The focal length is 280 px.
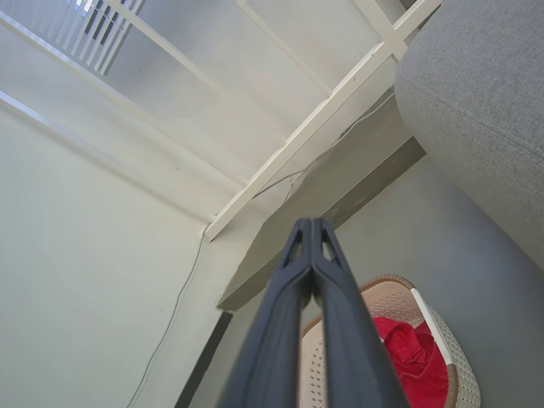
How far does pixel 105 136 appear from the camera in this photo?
899mm

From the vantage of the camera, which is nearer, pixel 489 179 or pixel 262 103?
pixel 489 179

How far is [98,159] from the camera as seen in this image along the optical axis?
2.868 ft

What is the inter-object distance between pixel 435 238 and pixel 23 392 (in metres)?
1.115

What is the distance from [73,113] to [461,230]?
107.1 cm

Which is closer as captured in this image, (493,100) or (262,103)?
(493,100)

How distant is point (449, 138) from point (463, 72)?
0.066 metres

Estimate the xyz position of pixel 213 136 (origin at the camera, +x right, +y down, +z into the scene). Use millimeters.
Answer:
(-214, -252, 1058)

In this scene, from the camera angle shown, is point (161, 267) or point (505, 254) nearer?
point (505, 254)

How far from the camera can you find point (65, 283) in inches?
32.95

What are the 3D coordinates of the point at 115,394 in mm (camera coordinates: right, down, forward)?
(-481, 588, 880)

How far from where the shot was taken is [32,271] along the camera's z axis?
0.802 meters

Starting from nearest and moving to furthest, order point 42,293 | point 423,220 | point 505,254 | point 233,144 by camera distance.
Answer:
point 505,254 → point 423,220 → point 42,293 → point 233,144

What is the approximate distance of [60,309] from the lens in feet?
2.713

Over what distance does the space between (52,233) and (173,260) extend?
33.8cm

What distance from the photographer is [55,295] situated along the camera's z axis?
2.701ft

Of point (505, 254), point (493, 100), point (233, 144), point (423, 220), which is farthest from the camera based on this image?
point (233, 144)

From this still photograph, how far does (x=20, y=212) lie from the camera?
80.0 centimetres

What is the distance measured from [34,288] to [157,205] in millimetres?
388

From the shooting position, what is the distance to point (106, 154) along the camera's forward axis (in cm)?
88.1

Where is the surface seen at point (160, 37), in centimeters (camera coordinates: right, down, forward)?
(-26.5, -39.7, 67.5)

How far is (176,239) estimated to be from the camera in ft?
3.221

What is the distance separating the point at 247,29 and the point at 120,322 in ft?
3.251
